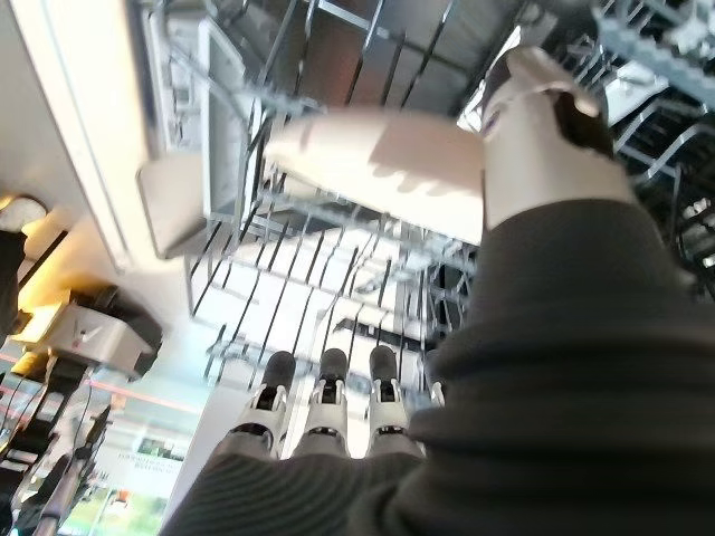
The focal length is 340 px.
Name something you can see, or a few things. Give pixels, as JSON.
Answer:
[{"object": "plate", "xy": [380, 162]}]

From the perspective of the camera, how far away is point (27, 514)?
150.0 cm
